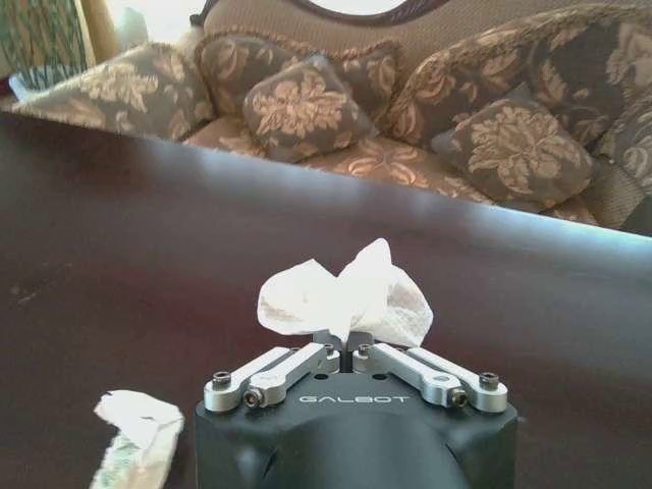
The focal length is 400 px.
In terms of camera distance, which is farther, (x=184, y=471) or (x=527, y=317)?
(x=527, y=317)

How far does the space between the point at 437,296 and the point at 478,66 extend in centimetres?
111.2

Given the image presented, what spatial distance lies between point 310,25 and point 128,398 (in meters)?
1.47

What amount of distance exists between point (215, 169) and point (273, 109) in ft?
2.77

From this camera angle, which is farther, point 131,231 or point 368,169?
point 368,169

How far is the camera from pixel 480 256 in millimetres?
353

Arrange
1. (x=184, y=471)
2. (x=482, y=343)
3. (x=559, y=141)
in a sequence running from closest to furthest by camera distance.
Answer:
1. (x=184, y=471)
2. (x=482, y=343)
3. (x=559, y=141)

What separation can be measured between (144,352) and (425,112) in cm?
118.8

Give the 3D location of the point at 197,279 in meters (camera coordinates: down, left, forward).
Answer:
(0.026, 0.094, 0.304)

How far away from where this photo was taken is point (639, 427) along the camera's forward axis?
0.24 meters

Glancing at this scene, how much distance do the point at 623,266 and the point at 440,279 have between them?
18.5 centimetres

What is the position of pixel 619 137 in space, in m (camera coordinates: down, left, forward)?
(-0.311, -0.856, 1.128)

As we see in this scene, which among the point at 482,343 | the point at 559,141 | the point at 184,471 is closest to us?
the point at 184,471

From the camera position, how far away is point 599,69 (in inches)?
43.05

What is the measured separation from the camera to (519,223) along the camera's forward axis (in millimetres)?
395

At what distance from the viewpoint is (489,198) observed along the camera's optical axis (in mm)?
1109

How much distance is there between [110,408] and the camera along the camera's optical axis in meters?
0.21

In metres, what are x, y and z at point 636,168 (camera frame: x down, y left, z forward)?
(-0.201, -0.823, 1.028)

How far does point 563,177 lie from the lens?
105.7cm

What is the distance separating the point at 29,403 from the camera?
0.733 ft

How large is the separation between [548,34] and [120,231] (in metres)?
1.26

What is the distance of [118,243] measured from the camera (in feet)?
1.07

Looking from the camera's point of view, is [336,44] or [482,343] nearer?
[482,343]
